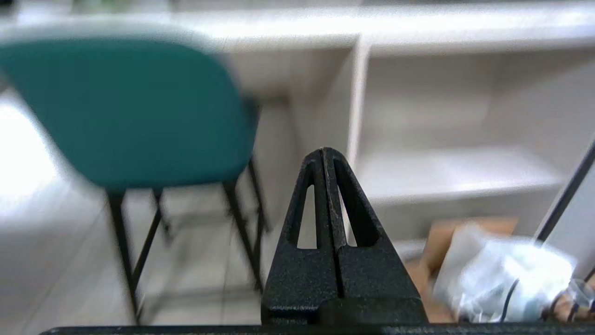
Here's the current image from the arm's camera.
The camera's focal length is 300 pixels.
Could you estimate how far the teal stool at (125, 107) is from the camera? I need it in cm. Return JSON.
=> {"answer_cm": 49.2}
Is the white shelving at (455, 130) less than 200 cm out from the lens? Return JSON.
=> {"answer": true}
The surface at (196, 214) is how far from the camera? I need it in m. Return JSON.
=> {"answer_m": 1.315}
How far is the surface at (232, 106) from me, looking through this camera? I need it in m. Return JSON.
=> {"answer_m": 0.538}
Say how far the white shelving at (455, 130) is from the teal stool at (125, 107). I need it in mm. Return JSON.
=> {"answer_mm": 909}
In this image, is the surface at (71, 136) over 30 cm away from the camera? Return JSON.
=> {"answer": true}
